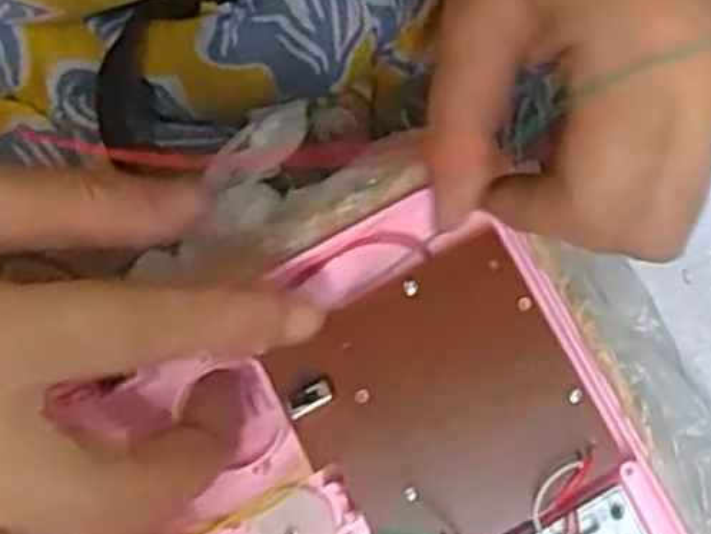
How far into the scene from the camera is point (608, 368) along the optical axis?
0.247 m

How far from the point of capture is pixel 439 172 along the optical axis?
23.7 cm

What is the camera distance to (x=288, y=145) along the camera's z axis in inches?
11.30

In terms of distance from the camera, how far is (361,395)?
0.260m

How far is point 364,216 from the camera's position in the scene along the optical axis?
0.265 metres

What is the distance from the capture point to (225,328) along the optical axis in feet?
0.765

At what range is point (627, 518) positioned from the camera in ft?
0.796

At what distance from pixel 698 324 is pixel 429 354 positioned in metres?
0.090

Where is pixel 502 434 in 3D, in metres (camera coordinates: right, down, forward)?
(0.041, 0.045, 0.253)

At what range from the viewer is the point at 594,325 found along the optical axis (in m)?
0.248

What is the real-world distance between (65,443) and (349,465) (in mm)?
74

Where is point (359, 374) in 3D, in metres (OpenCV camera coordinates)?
(0.003, 0.029, 0.260)

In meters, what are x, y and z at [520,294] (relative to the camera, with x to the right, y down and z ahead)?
(0.047, 0.008, 0.257)

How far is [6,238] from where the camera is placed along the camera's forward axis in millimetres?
232
